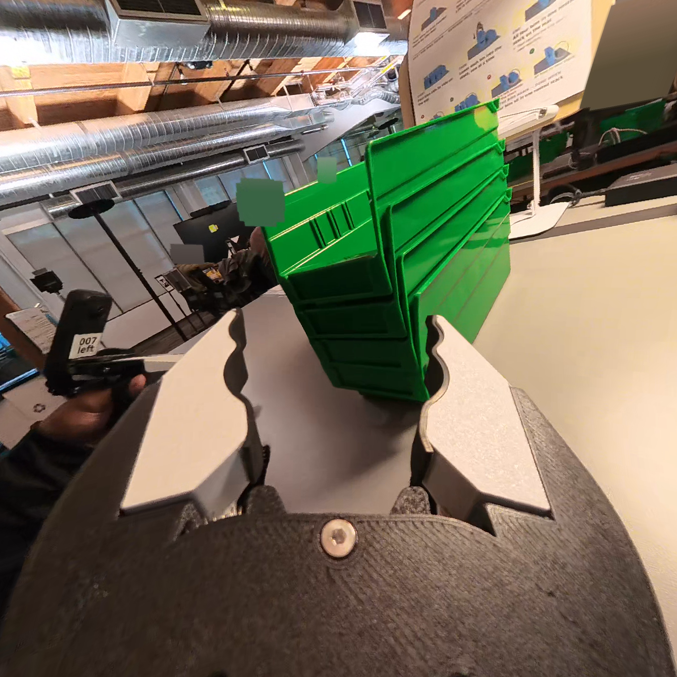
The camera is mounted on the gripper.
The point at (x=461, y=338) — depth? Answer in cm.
That's 11.2 cm.

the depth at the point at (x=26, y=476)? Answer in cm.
About 30.4 cm.

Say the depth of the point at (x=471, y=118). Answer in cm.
Depth: 25.4 cm.

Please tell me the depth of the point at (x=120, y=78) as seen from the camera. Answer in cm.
Maybe 364.1 cm.

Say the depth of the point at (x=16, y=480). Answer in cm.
The depth is 29.9 cm.

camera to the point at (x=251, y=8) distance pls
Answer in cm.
Close to 262.6 cm.

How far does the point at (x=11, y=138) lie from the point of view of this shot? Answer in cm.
Approximately 321.9 cm.

